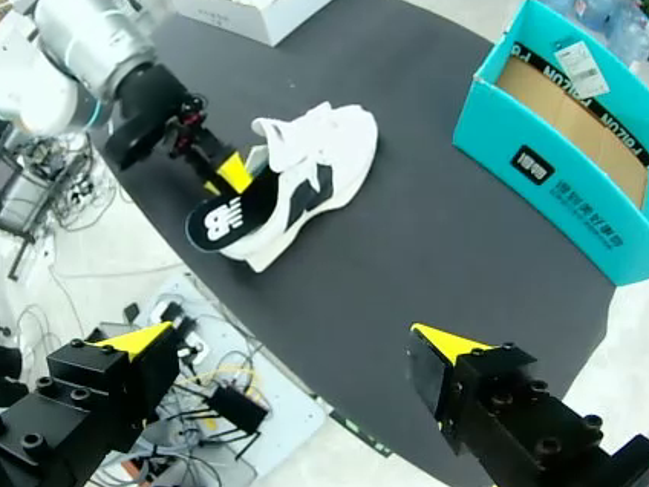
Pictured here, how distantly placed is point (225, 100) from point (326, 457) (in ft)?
3.980

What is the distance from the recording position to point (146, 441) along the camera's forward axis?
0.790 m

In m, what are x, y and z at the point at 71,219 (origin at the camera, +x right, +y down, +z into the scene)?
(-1.444, -0.105, 1.442)

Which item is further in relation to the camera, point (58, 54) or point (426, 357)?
point (58, 54)

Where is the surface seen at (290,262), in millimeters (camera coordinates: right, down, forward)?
(-49, 27, 458)

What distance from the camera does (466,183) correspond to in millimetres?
455

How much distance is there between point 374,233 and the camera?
1.489 feet

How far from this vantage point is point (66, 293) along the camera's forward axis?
1341 mm

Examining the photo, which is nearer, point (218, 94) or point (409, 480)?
point (218, 94)

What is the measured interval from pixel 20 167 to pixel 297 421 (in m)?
1.915

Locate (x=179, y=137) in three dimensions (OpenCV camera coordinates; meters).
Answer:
(-0.157, -0.115, 0.315)

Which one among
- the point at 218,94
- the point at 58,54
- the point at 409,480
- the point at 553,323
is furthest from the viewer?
the point at 409,480

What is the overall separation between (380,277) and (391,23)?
514mm

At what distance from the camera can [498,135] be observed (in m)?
0.375

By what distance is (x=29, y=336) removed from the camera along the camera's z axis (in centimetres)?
130.5

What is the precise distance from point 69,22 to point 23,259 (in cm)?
209.5

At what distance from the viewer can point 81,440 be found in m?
0.045

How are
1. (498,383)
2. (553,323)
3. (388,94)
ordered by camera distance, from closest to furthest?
(498,383), (553,323), (388,94)

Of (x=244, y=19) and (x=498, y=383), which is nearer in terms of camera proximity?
(x=498, y=383)

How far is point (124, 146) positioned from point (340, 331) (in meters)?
0.347

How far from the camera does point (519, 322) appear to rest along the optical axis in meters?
0.397

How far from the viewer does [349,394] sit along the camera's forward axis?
406 millimetres

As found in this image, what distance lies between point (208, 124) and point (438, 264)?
17.89 inches
